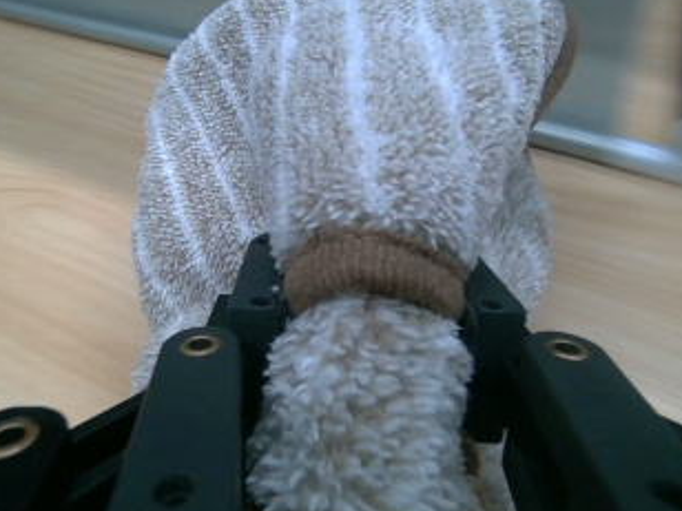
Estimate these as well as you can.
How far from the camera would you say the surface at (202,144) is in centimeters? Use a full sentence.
As far as I can tell, the surface at (202,144) is 10.5 cm from the camera.
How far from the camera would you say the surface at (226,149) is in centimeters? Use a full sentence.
As far as I can tell, the surface at (226,149) is 10.2 cm from the camera.
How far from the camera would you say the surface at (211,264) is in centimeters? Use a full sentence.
As far as I can tell, the surface at (211,264) is 9.6 cm from the camera.
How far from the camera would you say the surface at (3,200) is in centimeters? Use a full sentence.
As far as I can tell, the surface at (3,200) is 19.3 cm from the camera.
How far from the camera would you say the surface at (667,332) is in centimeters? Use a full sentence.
As far as I can tell, the surface at (667,332) is 15.3 cm from the camera.
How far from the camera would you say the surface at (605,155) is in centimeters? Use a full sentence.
As far as I can tell, the surface at (605,155) is 20.0 cm from the camera.
